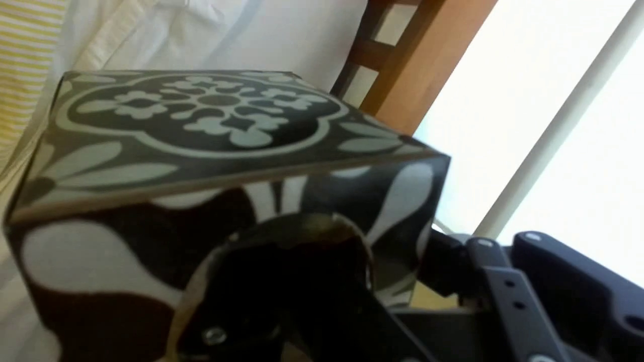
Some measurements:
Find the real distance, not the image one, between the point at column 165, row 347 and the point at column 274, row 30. It's about 39.8 centimeters.
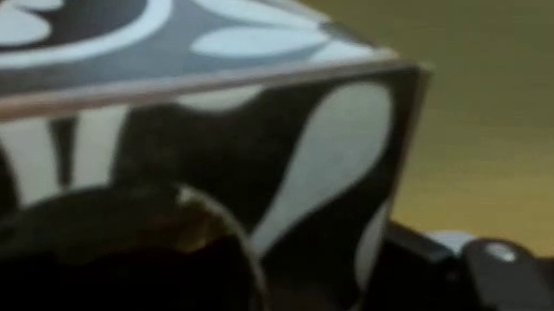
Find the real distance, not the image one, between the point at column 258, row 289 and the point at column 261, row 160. It's about 2.1 centimeters.
